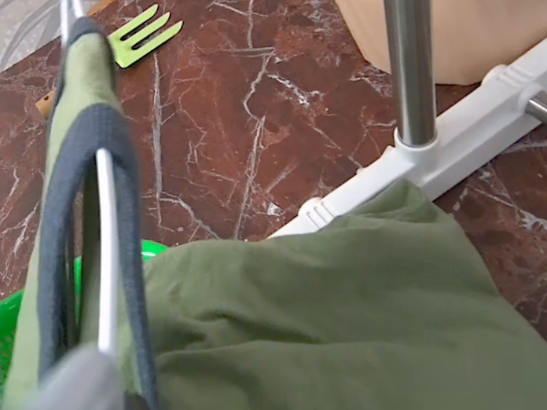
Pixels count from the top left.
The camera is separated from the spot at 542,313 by 39.3 centimeters.
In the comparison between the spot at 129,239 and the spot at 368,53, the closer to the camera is the spot at 129,239.
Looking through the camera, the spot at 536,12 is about 41.6 centimeters away.
